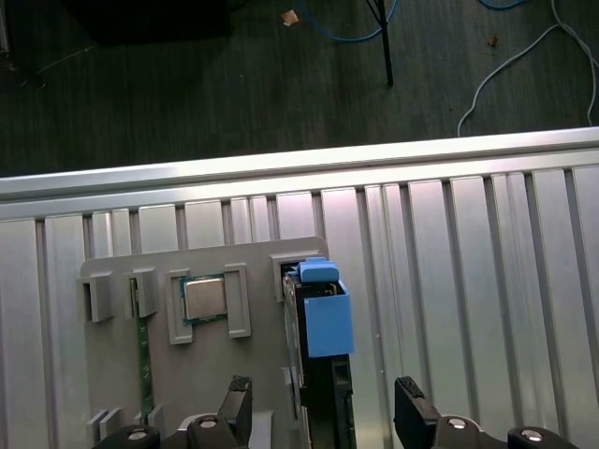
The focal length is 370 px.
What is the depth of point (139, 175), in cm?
31.7
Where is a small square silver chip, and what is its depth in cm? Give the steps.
Location: (204, 301)
Edges: (203, 279), (206, 319)
Size in the image = √((206 − 203)² + (319 − 279)²) = 40 px
Real size ≈ 3.2 cm
Distance from the camera = focal length × real size ÷ size in the image = 370 × 3.2 ÷ 40 = 29.6 cm
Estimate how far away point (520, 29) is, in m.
1.243
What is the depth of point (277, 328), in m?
0.309
